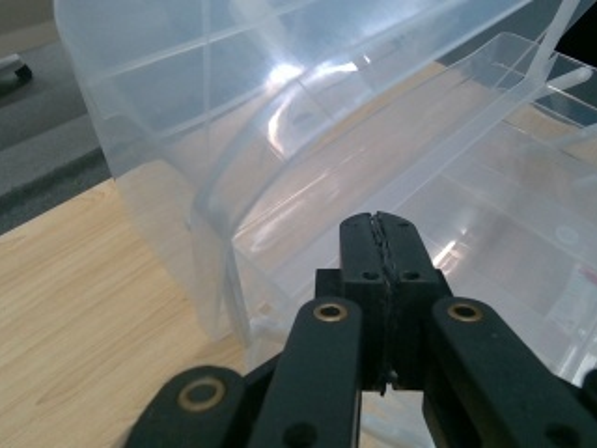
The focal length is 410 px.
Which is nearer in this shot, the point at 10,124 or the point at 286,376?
the point at 286,376

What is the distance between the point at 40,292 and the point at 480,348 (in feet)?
1.346

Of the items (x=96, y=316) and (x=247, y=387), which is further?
(x=96, y=316)

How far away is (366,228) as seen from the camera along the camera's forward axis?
10.9 cm

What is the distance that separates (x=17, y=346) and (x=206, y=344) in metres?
0.151

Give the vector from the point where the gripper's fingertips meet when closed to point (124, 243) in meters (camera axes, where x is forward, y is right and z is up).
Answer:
(0.298, -0.188, -0.012)

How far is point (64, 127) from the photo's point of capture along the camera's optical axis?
1.439 m

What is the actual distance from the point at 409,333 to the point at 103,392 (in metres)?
0.315

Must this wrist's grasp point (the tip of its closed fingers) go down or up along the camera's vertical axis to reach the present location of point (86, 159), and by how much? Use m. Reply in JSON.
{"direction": "up", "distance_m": 0.214}

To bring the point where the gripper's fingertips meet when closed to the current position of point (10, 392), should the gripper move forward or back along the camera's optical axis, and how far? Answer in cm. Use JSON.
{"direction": "forward", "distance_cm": 21.2}

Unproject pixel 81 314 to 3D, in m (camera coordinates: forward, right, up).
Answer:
(0.364, -0.186, -0.078)

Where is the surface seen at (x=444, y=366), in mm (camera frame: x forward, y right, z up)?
(65, 24, -24)

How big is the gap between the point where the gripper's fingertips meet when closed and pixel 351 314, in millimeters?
42

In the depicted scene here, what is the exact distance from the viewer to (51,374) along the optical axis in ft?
1.089

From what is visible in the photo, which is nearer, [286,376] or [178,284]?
[286,376]

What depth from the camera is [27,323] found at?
359 mm

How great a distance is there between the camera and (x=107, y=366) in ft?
1.096

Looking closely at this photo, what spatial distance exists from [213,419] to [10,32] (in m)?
1.455

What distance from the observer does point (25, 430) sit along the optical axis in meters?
0.307

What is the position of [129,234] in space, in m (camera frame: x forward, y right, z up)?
(0.418, -0.167, -0.010)

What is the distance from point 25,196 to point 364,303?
1.440 m

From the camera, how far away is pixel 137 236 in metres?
0.415

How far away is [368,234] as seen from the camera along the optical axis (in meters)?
0.104

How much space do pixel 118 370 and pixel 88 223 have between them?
0.165 m

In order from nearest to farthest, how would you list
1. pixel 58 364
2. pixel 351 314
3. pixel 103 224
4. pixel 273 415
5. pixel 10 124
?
pixel 273 415
pixel 351 314
pixel 58 364
pixel 103 224
pixel 10 124

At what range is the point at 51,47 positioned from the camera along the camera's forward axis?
5.803 ft

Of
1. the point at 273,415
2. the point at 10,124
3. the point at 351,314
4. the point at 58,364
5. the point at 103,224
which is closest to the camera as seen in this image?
the point at 273,415
